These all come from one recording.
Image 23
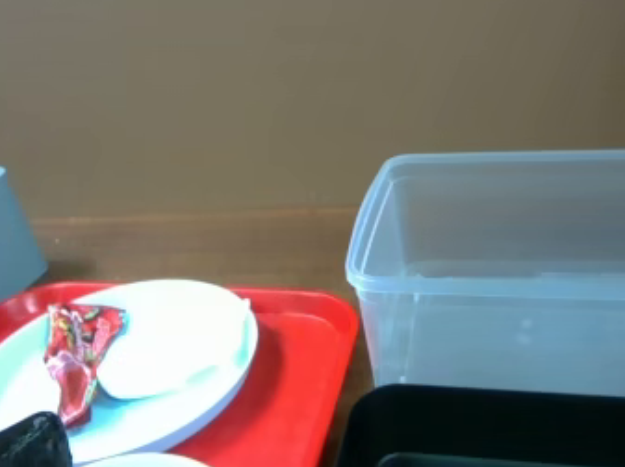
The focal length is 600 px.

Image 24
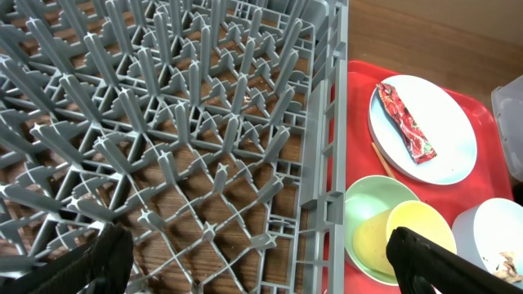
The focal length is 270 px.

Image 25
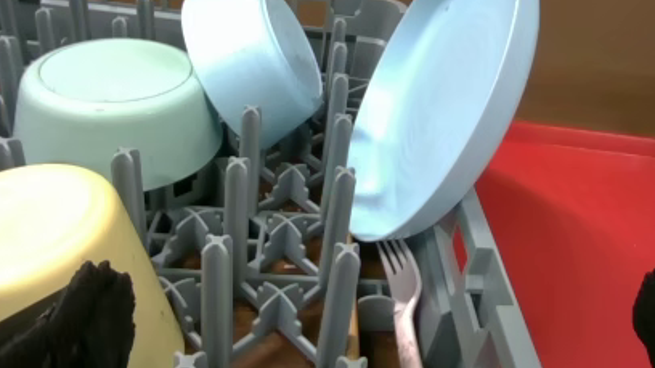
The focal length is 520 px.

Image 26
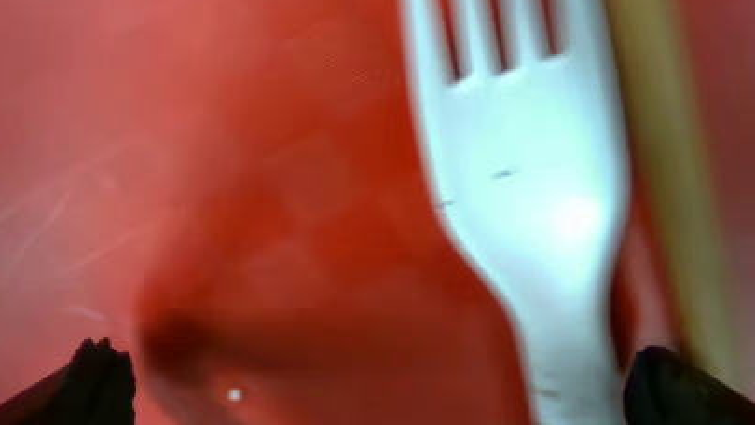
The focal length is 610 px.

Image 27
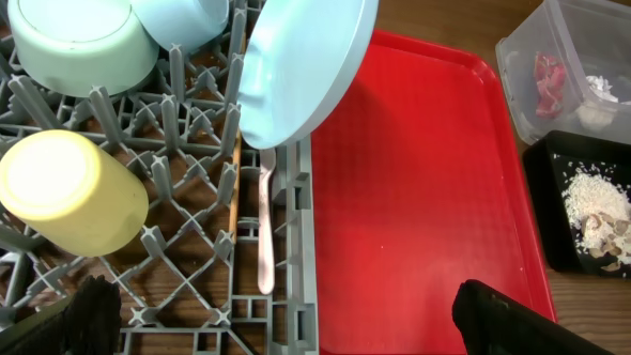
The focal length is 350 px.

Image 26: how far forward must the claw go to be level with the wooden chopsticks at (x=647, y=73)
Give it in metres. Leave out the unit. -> 0.008
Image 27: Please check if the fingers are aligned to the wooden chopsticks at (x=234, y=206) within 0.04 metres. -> No.
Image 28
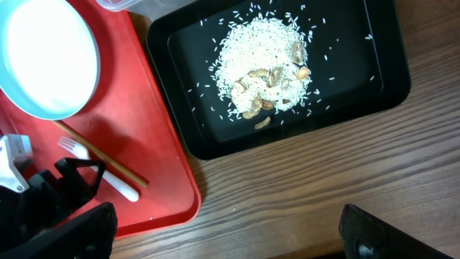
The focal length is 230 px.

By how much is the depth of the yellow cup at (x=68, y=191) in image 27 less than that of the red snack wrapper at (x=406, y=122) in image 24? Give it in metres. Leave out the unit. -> 0.201
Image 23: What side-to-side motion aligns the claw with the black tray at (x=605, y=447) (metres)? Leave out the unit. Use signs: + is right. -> +0.124
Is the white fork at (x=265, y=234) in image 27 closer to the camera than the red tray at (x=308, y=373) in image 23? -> Yes.
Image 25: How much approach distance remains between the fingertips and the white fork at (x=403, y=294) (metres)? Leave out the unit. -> 0.138
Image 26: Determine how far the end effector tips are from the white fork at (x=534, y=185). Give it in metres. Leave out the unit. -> 0.040
